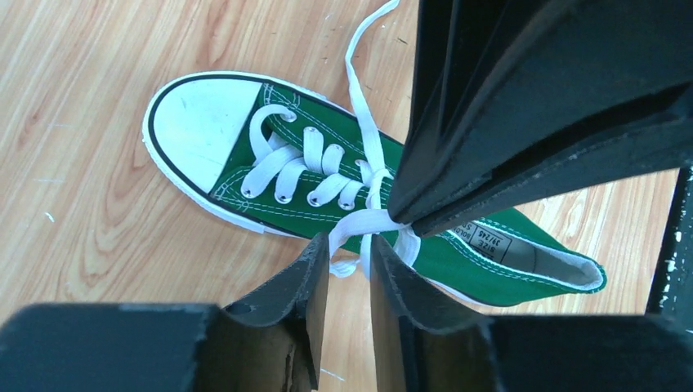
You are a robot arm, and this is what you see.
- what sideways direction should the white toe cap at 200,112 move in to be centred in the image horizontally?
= right
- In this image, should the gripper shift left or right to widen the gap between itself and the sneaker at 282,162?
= right
